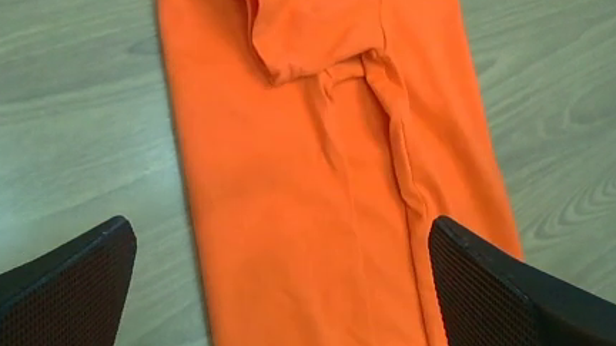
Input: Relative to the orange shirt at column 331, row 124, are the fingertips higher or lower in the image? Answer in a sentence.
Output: In the image, the fingertips appear lower than the orange shirt at column 331, row 124.
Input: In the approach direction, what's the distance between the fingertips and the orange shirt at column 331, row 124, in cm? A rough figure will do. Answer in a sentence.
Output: Along the gripper's pointing direction, the orange shirt at column 331, row 124 lies ahead of the fingertips by 16 centimetres.
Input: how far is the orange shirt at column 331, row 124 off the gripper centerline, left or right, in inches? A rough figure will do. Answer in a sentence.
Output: Measured left/right from the fingertips, the orange shirt at column 331, row 124 sits 1 inch right.
